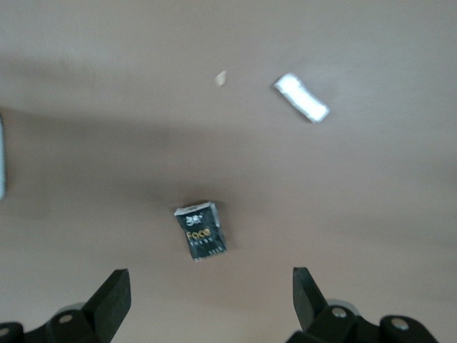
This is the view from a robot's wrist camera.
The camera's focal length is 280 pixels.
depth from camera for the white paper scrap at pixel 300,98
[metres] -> 0.336m.
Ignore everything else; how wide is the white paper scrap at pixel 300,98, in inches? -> 1.0in.
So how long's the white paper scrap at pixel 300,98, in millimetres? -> 73mm.
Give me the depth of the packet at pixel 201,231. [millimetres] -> 358mm.
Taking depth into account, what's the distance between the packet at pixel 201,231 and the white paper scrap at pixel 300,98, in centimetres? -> 20.9cm.
